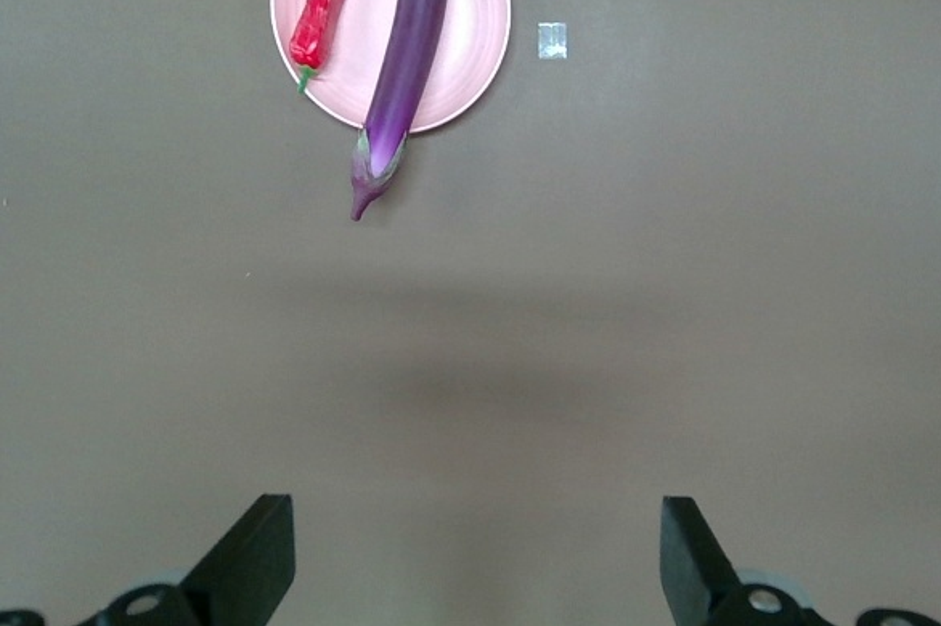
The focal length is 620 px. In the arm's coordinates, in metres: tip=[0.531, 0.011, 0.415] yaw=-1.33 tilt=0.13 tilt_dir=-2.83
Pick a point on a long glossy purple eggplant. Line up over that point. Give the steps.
Long glossy purple eggplant: at (411, 47)
Where the gripper would land: (503, 242)
Offset right in the picture ≈ -0.069 m
Offset up in the picture ≈ 0.167 m
Picture right, in the arm's axes = (cos(yaw), sin(yaw)) = (cos(-1.33), sin(-1.33)) = (0.238, -0.971)
Picture up, in the arm's axes = (-sin(yaw), cos(yaw)) = (0.971, 0.238)
Move = offset right · picture right + offset up · picture up = -0.069 · (0.238, -0.971) + 0.167 · (0.971, 0.238) = (0.146, 0.107) m
New position = tip + move = (0.531, 0.011) + (0.146, 0.107) = (0.677, 0.118) m
Length of the move = √(0.146² + 0.107²) = 0.181 m
Lined up already (within 0.02 m)? 0.181 ≥ 0.02, so no
